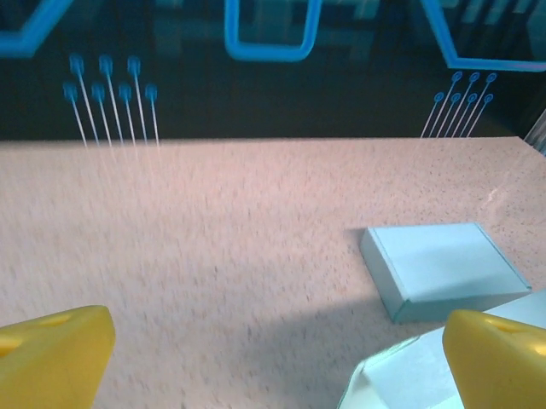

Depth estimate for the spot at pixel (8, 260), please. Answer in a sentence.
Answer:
The depth at the spot at pixel (8, 260) is 35.6 cm.
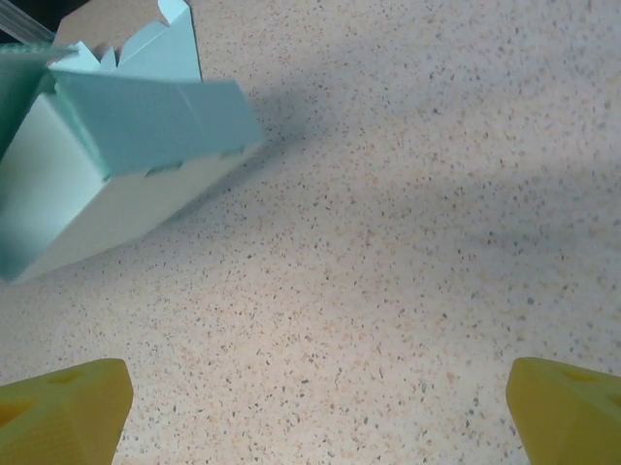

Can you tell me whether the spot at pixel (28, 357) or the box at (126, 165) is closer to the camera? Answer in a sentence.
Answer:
Comparing the spot at pixel (28, 357) with the box at (126, 165), the nearer to the camera is the box at (126, 165).
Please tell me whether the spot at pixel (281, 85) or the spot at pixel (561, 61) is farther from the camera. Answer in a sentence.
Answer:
Between the spot at pixel (281, 85) and the spot at pixel (561, 61), the more distant from the lens is the spot at pixel (281, 85).
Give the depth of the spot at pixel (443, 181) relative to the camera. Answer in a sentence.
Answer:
Relative to the camera, the spot at pixel (443, 181) sits at a depth of 25.2 cm.
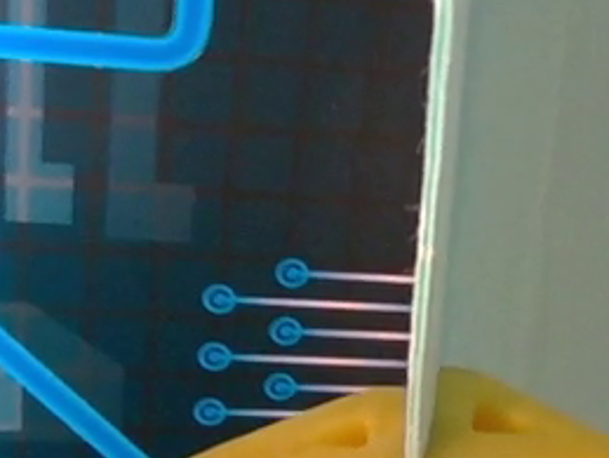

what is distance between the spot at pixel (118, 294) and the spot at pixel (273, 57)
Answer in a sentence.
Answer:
A straight line from the spot at pixel (118, 294) to the spot at pixel (273, 57) would be 15.9 cm long.
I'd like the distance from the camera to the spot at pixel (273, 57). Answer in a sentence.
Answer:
Seen from the camera, the spot at pixel (273, 57) lies at a depth of 47.3 cm.
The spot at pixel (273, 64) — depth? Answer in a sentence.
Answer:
The range from the camera to the spot at pixel (273, 64) is 47.4 cm.
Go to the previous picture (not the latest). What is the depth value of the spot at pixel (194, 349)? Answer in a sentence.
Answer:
Seen from the camera, the spot at pixel (194, 349) lies at a depth of 31.4 cm.
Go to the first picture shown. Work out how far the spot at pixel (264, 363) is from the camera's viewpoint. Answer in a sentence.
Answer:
The picture puts the spot at pixel (264, 363) at a depth of 30.6 cm.
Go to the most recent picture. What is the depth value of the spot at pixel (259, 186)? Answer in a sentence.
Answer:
The distance between the lens and the spot at pixel (259, 186) is 50.3 cm.
